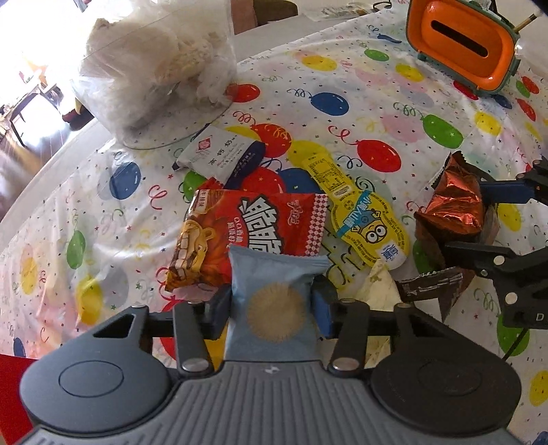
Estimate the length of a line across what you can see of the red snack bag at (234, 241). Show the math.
Physical span ≈ 10.4 cm
Edges: (177, 239), (320, 246)
Span in the image = √((320 - 177)² + (246 - 239)²) = 143 px
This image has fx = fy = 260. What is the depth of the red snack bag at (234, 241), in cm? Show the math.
Distance from the camera = focal length × physical span / span in the image = 260 × 10.4 / 143 = 18.9 cm
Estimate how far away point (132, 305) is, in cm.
19.2
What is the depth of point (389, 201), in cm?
20.9
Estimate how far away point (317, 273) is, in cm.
14.3
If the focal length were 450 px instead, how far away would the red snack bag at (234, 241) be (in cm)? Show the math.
Distance from the camera = focal length × physical span / span in the image = 450 × 10.4 / 143 = 32.7 cm
